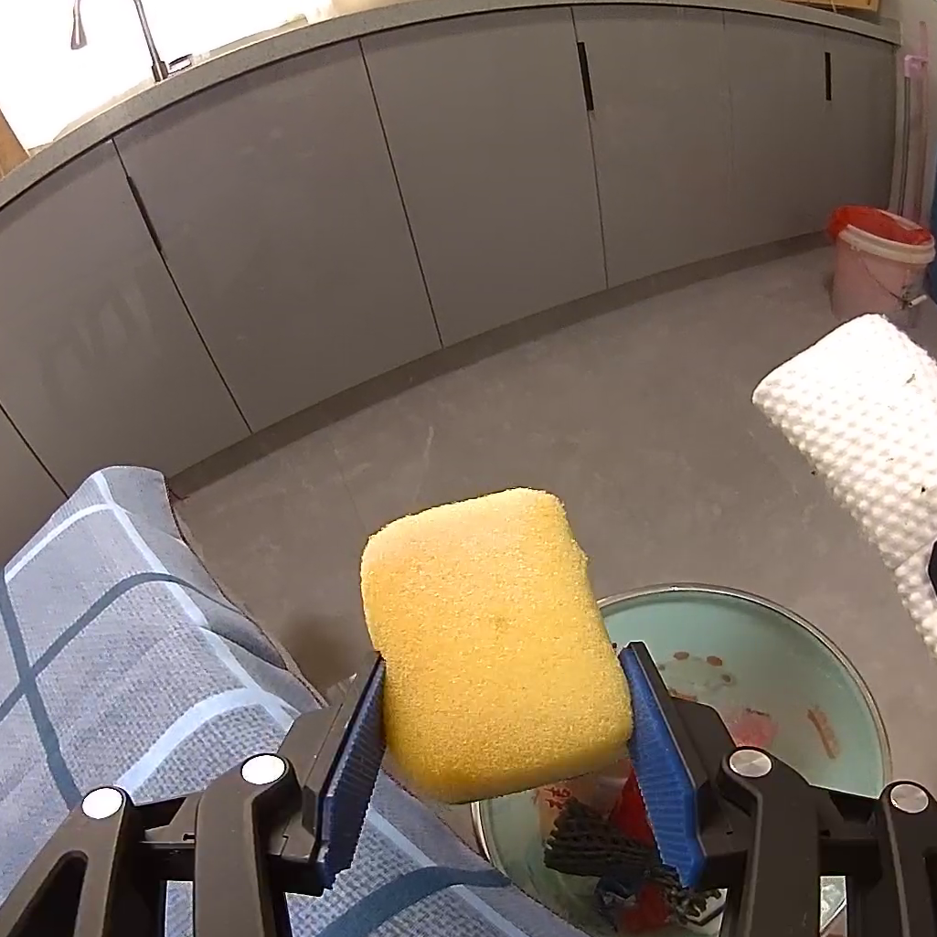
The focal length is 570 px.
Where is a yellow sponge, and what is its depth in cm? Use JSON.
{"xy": [504, 680], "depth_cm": 10.7}
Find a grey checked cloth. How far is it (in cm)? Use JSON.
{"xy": [102, 660], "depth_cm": 21.3}
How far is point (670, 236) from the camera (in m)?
1.144
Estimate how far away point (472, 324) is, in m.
1.103
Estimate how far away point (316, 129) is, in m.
0.718
